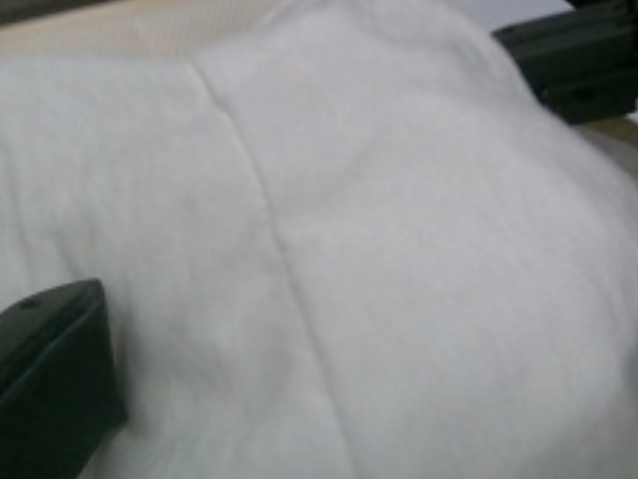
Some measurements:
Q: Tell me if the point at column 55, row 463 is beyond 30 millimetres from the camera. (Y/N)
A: Y
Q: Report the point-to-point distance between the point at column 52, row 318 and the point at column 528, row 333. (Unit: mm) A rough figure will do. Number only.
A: 67
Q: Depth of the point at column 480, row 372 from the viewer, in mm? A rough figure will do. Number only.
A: 86
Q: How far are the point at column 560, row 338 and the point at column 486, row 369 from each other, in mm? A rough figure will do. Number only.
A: 12
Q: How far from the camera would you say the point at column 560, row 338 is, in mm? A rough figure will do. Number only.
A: 88
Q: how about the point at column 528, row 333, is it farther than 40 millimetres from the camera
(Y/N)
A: Y
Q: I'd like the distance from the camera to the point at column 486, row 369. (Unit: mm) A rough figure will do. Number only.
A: 86
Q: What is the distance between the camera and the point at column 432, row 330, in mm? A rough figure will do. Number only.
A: 89
